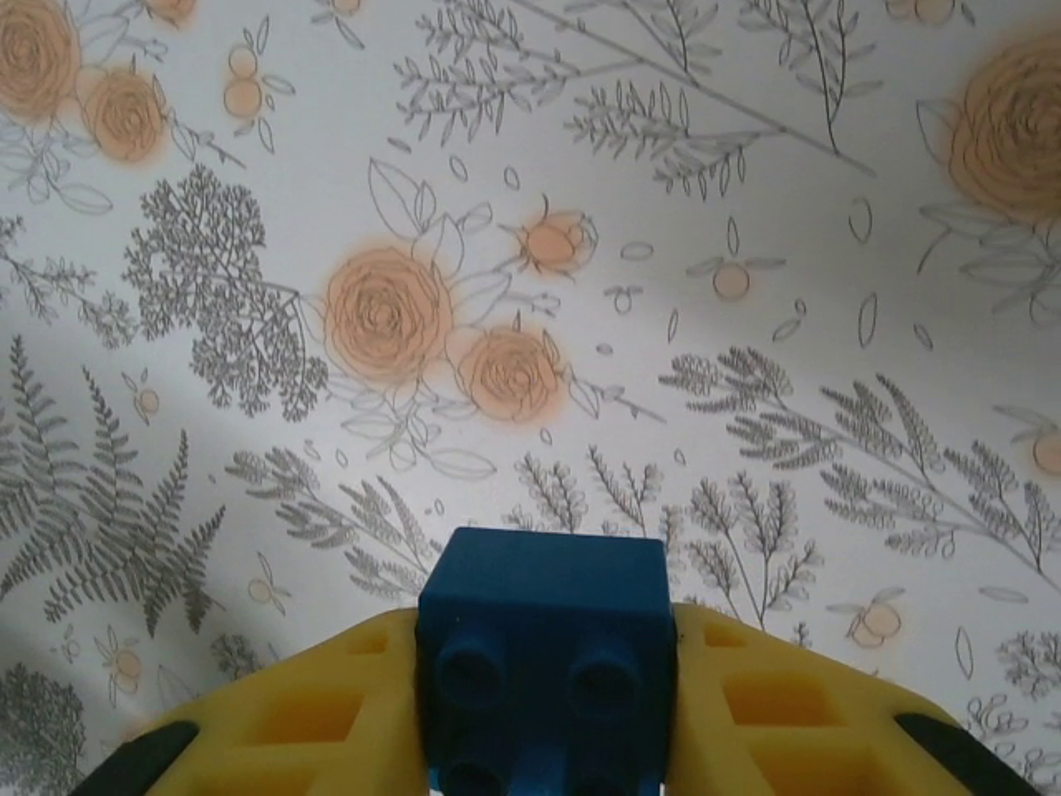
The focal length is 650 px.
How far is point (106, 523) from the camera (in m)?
0.227
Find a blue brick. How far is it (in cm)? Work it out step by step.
Position in the image: (542, 629)
Edge pixels: (418, 661), (673, 661)
Size in pixels = 673 − 418 = 255 px
True size ≈ 3.2 cm
Depth = focal length × true size ÷ size in pixels = 650 × 3.2 ÷ 255 = 8.2 cm
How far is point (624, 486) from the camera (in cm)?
18.3
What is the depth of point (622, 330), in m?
0.177
